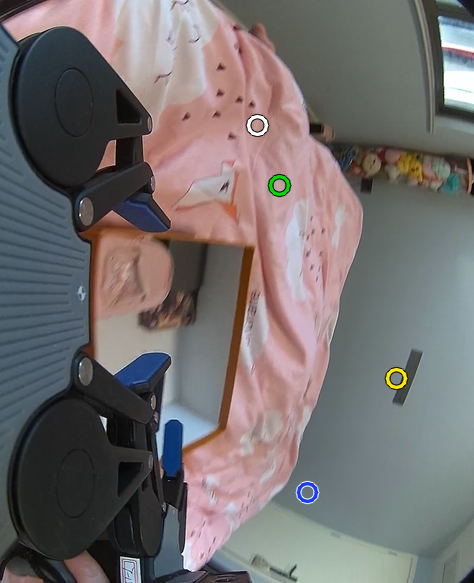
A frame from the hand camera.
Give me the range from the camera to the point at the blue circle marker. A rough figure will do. The camera is 1.9 m from the point at the blue circle marker.
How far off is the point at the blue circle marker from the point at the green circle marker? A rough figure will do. It's about 2.5 m.
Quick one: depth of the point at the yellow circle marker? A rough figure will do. 1.6 m.
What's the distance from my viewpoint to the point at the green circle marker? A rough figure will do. The point at the green circle marker sits about 0.4 m away.
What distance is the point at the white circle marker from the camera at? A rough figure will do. Roughly 0.4 m from the viewpoint.
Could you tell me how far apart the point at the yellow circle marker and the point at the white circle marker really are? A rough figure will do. Estimated: 1.9 m.
